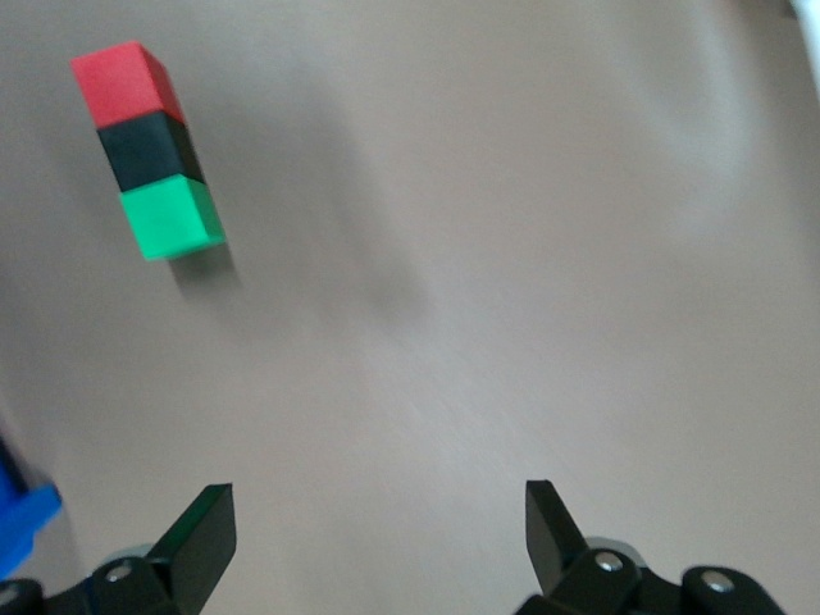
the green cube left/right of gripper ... left
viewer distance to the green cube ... 25 cm
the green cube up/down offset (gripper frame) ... up 10 cm
